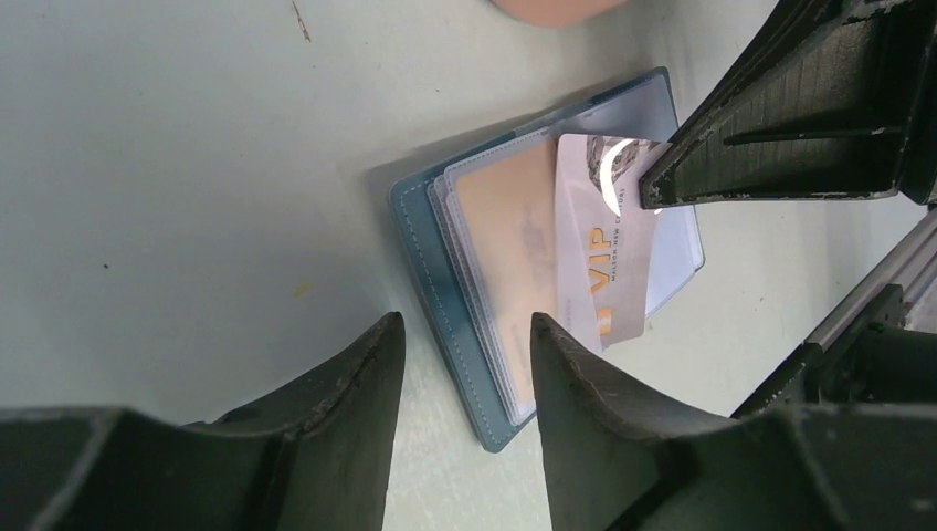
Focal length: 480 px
Give the straight-line distance between the open wallet at [431, 232] and the tool tip. Use mm. Answer in JSON.
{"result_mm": 30}
